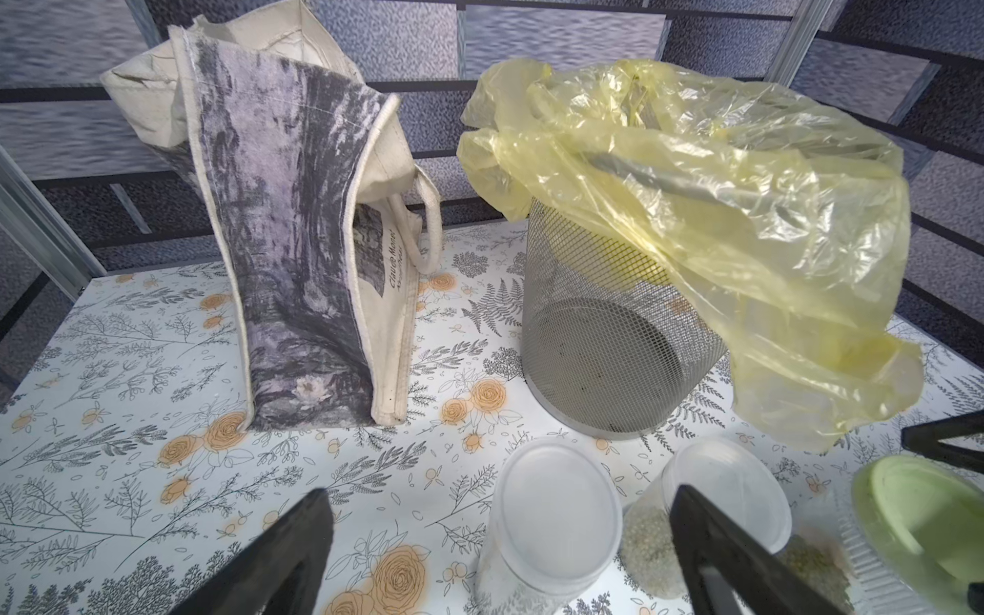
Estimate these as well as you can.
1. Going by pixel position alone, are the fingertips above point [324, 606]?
yes
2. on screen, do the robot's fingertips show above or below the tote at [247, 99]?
below
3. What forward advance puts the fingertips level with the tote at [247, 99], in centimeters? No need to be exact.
~21 centimeters
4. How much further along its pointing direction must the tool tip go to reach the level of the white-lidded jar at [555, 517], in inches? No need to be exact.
~1 inch
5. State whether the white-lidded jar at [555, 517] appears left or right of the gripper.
right
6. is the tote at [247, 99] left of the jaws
yes
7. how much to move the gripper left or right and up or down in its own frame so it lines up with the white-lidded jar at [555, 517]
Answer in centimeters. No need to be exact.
2 centimeters to the right, then 5 centimeters down
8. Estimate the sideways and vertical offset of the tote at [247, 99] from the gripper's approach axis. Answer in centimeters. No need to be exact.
17 centimeters to the left, then 10 centimeters up
